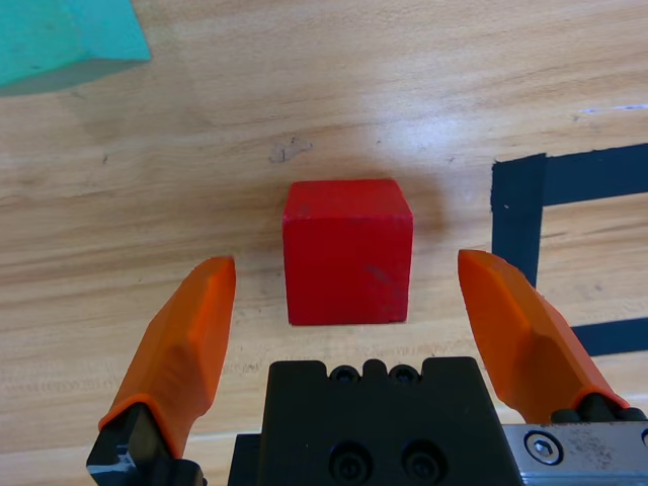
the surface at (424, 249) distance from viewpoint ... 16.8 centimeters
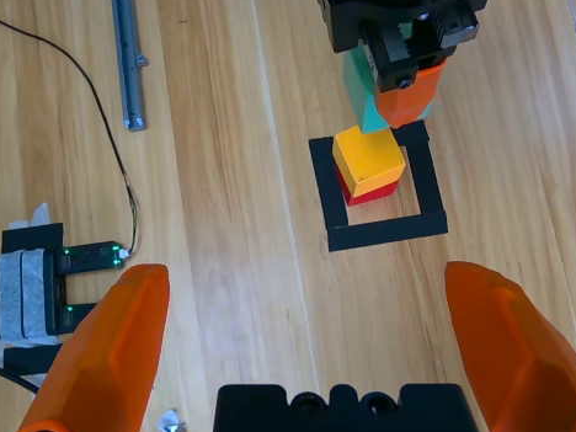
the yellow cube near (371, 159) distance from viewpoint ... 34.3 centimeters
